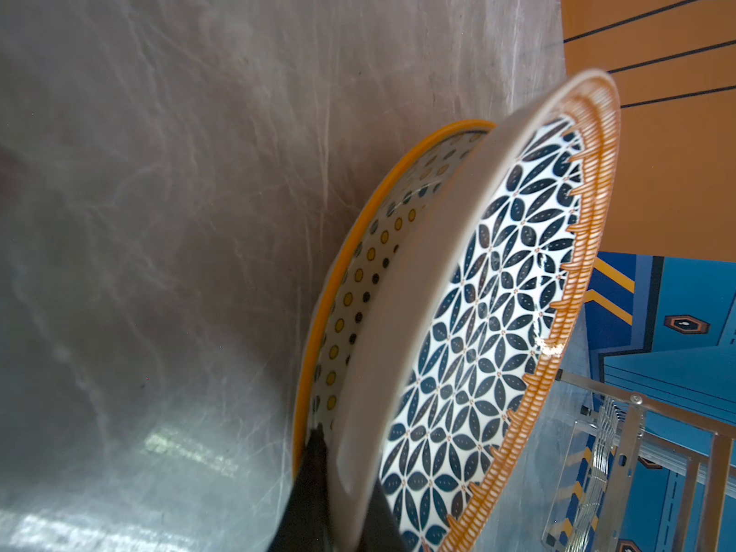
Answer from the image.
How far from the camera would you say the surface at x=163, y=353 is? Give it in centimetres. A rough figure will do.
Estimated at 9 centimetres.
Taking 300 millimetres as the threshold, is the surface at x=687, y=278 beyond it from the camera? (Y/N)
Y.
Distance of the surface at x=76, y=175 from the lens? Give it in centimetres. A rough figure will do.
7 centimetres or so.
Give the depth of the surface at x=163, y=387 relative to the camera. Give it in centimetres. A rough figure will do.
Its depth is about 9 centimetres.
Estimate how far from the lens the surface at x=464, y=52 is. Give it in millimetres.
About 179 millimetres.
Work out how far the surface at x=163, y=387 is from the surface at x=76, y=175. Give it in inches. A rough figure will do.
About 2 inches apart.
